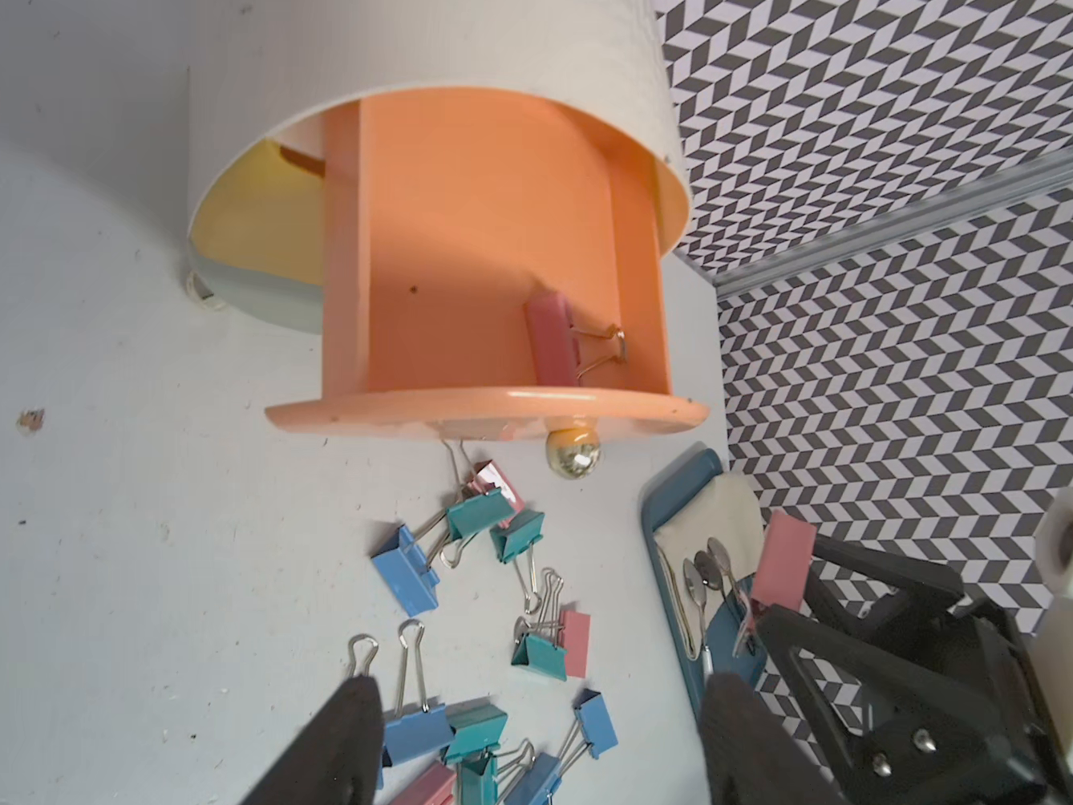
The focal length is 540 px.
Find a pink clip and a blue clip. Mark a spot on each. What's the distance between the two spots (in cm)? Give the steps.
Pink clip: pixel (575, 623), depth ≈ 49.8 cm
Blue clip: pixel (403, 566), depth ≈ 36.9 cm
Offset in the image plane ≈ 16.0 cm
Depth offset = 49.8 − 36.9 = 12.9 cm
Distance = √(offset in the image plane² + depth offset²) = √(16.0² + 12.9²) = 20.6 cm
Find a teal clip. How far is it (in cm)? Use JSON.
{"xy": [479, 723], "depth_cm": 39.6}
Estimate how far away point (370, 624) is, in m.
0.365
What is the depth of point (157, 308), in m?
0.304
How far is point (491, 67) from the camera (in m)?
0.176
